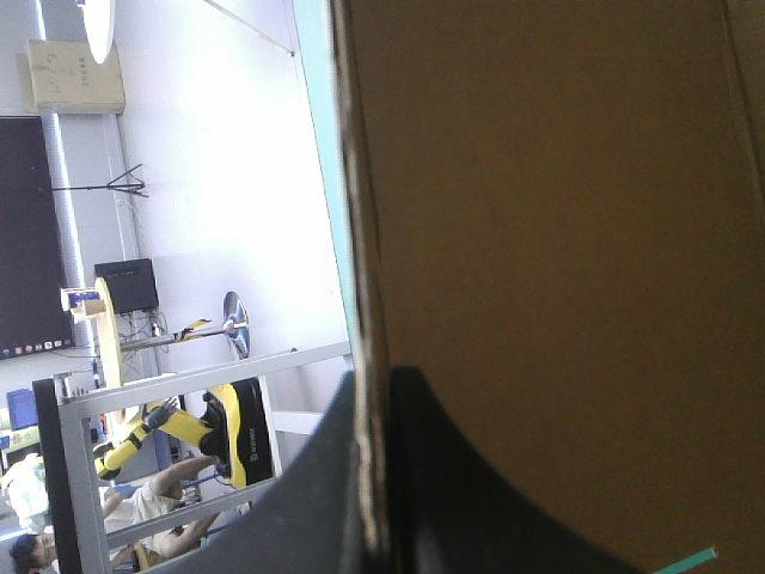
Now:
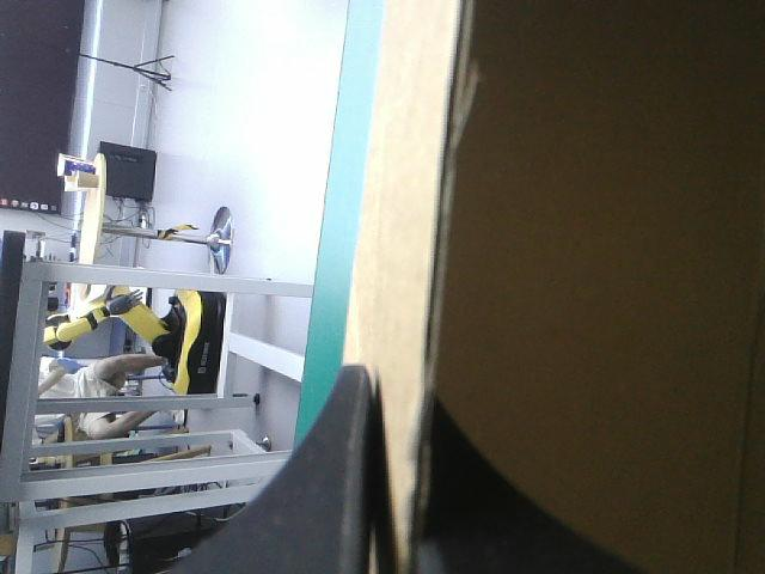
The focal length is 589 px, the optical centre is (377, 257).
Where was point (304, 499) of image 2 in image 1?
on the gripper
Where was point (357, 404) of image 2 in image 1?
on the gripper
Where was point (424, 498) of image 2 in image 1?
on the gripper
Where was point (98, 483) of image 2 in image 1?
out of view
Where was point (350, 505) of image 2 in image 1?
on the gripper
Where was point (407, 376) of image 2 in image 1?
moved
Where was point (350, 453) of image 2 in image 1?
on the gripper
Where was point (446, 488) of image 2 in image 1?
on the gripper
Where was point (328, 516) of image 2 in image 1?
on the gripper
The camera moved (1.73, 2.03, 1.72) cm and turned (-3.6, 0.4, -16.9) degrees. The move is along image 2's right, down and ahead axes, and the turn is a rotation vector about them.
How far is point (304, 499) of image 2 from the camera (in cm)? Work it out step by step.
In image 1: it moves with the camera, so can't triangulate
Depth ≈ 7.3 cm
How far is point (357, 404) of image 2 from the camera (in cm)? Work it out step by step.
In image 1: it moves with the camera, so can't triangulate
Depth ≈ 9.9 cm
